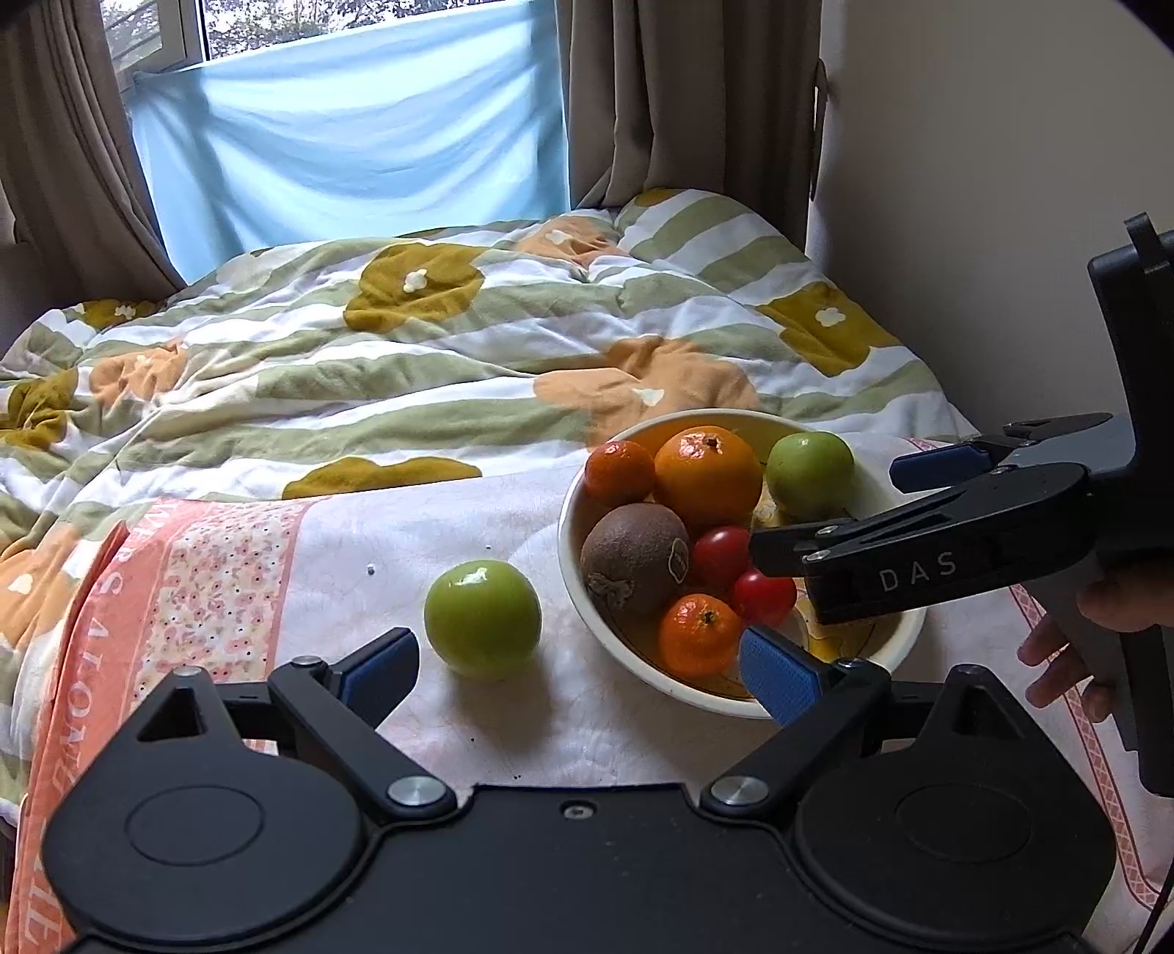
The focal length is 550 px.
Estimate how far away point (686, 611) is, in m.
0.243
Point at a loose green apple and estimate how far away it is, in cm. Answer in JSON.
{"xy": [481, 617], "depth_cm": 23.6}
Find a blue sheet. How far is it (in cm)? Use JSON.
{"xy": [354, 147], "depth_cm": 110.6}
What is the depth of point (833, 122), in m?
0.963
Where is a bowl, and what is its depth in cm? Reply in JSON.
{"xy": [703, 697], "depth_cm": 21.5}
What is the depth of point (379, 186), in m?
1.193
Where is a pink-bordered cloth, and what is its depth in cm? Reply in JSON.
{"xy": [219, 580], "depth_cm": 29.9}
